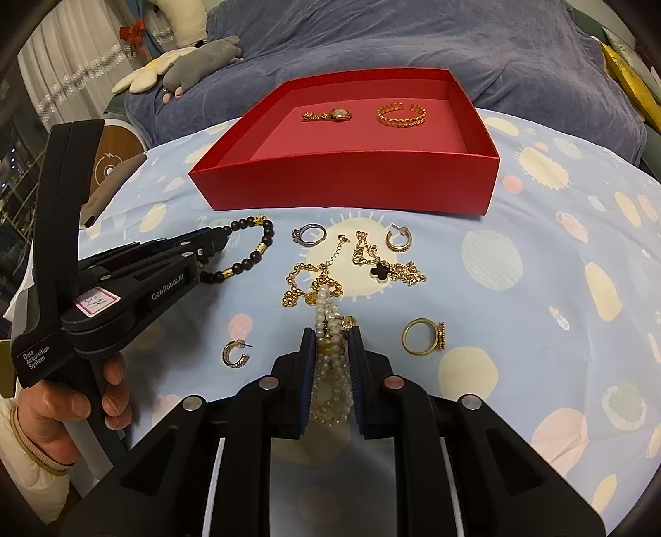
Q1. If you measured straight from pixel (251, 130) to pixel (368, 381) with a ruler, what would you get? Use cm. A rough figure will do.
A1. approx. 29 centimetres

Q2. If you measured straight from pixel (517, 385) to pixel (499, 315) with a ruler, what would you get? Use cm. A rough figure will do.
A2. approx. 4 centimetres

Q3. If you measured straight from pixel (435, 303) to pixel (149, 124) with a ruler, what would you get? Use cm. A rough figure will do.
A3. approx. 137 centimetres

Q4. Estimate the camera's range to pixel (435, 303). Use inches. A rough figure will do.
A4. approx. 5 inches

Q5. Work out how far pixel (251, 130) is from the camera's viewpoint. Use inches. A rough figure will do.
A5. approx. 10 inches

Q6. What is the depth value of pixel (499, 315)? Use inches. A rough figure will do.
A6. approx. 5 inches

